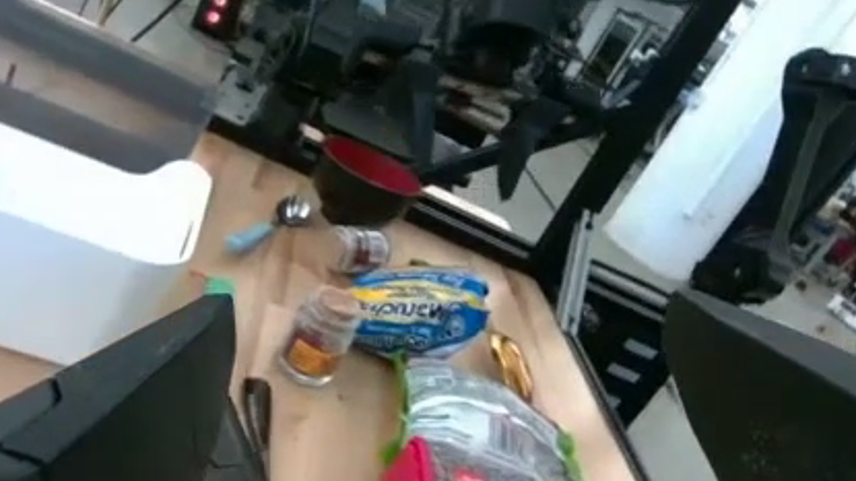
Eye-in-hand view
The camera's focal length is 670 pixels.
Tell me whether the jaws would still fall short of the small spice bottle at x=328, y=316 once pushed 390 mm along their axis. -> No.
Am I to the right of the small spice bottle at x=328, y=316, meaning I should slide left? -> Yes.
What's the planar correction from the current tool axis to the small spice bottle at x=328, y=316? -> 51 mm left, 157 mm down.
